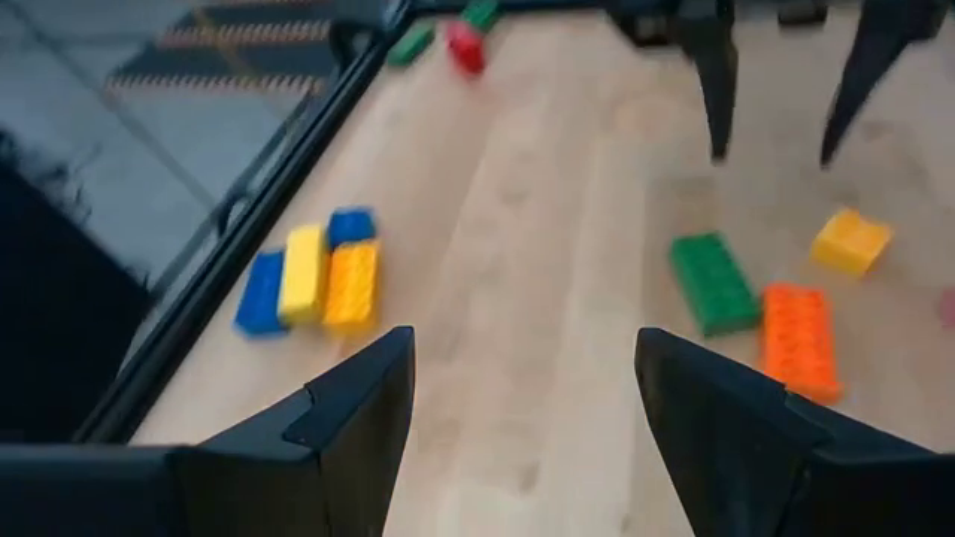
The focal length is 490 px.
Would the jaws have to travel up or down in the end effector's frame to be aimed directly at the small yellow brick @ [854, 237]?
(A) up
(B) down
(B) down
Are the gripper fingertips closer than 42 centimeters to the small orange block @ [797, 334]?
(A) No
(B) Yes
(B) Yes
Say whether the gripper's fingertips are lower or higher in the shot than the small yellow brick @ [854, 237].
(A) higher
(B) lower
(B) lower
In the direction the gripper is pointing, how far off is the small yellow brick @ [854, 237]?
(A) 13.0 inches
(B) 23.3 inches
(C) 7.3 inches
(C) 7.3 inches
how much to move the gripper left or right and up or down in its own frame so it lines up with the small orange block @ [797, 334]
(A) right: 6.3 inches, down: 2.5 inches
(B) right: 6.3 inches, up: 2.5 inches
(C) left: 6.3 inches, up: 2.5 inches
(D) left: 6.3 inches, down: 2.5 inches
(A) right: 6.3 inches, down: 2.5 inches
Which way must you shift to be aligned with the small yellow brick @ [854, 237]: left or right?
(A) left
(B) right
(B) right
